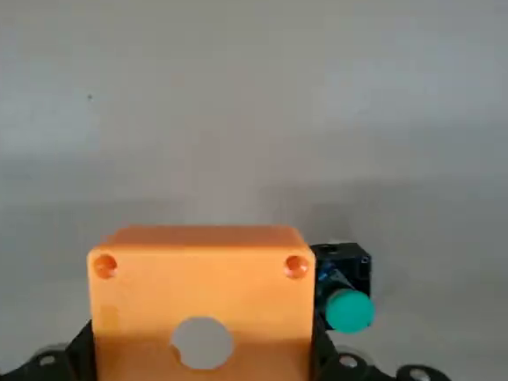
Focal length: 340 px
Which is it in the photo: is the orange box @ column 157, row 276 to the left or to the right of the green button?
left
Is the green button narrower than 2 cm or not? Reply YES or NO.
NO
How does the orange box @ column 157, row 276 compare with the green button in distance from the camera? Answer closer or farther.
closer
